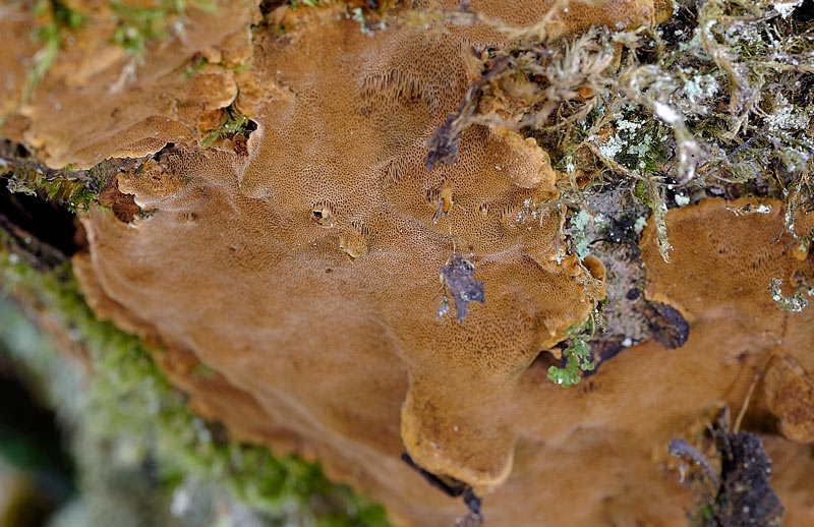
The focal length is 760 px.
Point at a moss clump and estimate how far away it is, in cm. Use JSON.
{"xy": [574, 356], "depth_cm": 11.4}
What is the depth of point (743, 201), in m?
0.109
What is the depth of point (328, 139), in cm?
9.8
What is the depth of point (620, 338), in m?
0.121
